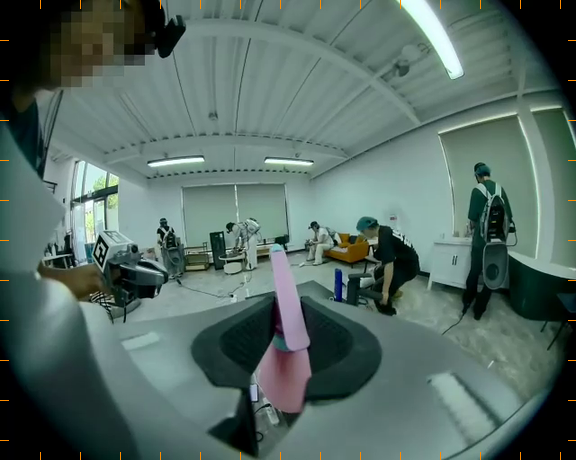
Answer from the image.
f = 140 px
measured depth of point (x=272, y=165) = 4.20 m
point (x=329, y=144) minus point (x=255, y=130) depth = 0.74 m
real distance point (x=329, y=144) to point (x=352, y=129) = 0.74 m
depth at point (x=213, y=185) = 4.11 m
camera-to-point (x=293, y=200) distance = 5.08 m
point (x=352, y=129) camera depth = 2.31 m
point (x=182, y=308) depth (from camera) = 1.73 m
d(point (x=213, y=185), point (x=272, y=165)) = 2.06 m
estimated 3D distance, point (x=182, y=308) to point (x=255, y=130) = 3.46 m
